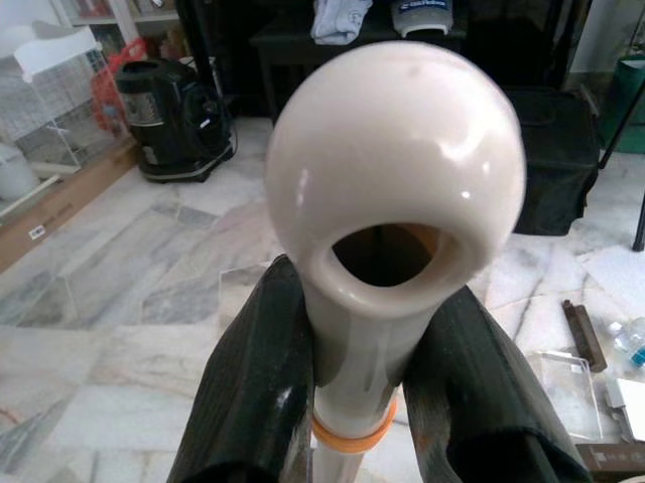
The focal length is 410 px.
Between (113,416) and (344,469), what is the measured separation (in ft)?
2.960

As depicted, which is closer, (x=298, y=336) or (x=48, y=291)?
(x=298, y=336)

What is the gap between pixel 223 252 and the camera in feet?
3.882

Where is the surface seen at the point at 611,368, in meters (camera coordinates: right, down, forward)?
(0.566, 0.258, 0.816)

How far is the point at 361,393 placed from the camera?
0.082 meters

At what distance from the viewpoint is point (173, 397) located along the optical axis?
2.808 ft

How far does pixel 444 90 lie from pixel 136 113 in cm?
152.4

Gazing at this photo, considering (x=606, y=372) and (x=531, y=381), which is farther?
(x=606, y=372)

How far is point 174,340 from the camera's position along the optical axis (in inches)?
37.90

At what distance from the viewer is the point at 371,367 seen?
72 mm

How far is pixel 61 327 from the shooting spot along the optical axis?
1020 mm

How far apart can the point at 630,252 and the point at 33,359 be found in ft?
4.926

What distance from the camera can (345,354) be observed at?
2.73 inches

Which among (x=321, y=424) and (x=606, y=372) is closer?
(x=321, y=424)

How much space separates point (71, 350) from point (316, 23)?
1111mm

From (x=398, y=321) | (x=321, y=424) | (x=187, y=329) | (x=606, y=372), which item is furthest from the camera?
(x=187, y=329)

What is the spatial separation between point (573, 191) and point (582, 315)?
1.044 ft

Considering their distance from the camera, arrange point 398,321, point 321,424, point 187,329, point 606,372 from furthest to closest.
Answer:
point 187,329
point 606,372
point 321,424
point 398,321

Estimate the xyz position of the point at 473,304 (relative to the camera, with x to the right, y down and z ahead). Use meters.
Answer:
(0.026, 0.012, 0.074)

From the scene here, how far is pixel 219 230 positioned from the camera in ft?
4.141

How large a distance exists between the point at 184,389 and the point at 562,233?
1035mm

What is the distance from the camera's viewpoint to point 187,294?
107.1 centimetres

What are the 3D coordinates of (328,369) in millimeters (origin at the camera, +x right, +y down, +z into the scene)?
(0, 24, 76)
